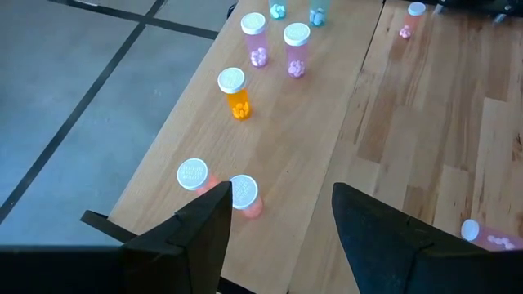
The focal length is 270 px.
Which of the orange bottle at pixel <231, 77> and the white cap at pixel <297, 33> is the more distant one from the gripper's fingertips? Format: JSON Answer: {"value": "white cap"}
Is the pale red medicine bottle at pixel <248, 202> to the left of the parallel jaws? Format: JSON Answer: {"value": true}
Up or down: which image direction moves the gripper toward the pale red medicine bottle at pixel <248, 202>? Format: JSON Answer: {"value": "down"}
